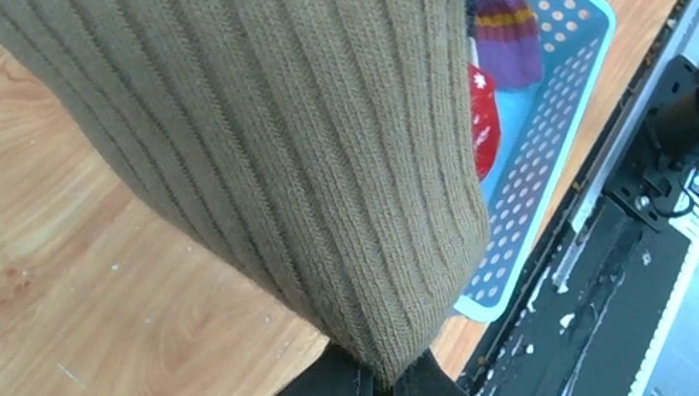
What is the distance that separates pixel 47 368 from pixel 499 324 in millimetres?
318

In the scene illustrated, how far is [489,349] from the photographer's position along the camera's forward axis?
1.524 ft

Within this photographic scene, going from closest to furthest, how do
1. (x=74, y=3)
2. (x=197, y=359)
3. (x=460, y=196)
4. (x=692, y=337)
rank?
(x=74, y=3)
(x=460, y=196)
(x=197, y=359)
(x=692, y=337)

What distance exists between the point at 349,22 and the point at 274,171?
0.023m

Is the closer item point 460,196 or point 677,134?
point 460,196

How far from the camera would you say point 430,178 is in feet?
0.320

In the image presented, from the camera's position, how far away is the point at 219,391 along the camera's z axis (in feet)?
1.285

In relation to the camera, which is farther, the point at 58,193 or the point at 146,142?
the point at 58,193

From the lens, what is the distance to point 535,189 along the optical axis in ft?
1.418

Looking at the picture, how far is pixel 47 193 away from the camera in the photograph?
0.400 metres

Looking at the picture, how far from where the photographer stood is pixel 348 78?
8.2 cm

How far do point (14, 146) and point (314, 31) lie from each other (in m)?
0.385

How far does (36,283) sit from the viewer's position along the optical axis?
38.0cm

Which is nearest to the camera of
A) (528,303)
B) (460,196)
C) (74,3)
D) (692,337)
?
(74,3)

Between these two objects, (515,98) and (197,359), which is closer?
(197,359)

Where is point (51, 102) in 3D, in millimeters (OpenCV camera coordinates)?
(-195, -62, 419)

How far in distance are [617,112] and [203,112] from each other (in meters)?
0.578

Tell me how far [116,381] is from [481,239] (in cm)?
32.7

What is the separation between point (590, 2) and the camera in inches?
19.39

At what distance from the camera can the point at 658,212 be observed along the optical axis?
0.549 meters

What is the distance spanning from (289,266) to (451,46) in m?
0.041

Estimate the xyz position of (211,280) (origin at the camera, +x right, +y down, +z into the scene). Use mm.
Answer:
(-92, 56, 413)

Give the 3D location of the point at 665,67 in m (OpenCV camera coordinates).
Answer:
(0.325, -0.134, 0.619)
